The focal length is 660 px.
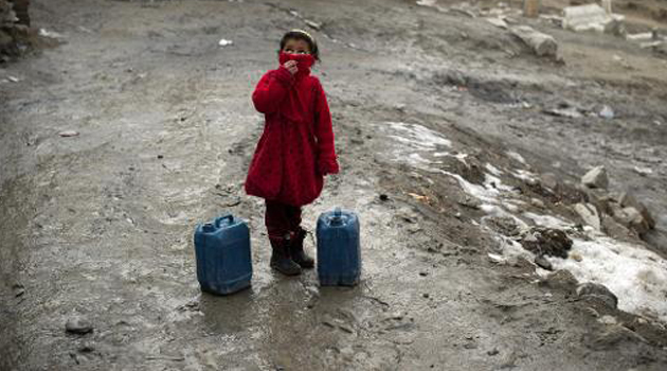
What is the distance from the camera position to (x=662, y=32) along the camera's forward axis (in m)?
16.3

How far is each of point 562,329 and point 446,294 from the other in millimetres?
696

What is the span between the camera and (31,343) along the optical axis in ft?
10.9

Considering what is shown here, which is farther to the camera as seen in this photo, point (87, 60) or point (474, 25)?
point (474, 25)

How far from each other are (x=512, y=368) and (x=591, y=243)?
256 centimetres

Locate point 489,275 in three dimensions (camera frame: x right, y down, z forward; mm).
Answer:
(989, 566, 4188)

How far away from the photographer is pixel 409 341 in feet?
11.4

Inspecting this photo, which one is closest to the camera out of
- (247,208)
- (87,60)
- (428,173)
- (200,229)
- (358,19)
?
(200,229)

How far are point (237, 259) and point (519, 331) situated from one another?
5.17 feet

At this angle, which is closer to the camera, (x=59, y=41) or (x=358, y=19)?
(x=59, y=41)

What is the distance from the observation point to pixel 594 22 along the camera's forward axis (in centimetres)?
1619

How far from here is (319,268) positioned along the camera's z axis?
3.83 meters

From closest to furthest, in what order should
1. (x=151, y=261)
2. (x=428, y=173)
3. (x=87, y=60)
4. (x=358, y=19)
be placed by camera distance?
1. (x=151, y=261)
2. (x=428, y=173)
3. (x=87, y=60)
4. (x=358, y=19)

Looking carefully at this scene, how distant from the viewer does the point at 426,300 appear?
3.87 meters

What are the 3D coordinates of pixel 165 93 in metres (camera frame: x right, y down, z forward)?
(-1.98, -1.08, 7.80)

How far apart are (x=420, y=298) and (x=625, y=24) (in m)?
15.5

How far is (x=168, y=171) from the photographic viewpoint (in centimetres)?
564

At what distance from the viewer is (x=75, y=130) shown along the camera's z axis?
6.61 m

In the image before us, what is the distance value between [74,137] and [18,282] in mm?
2809

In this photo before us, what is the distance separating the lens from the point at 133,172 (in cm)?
562

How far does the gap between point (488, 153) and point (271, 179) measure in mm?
4282

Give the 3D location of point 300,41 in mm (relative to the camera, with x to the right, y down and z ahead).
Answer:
(-174, -747, 3443)
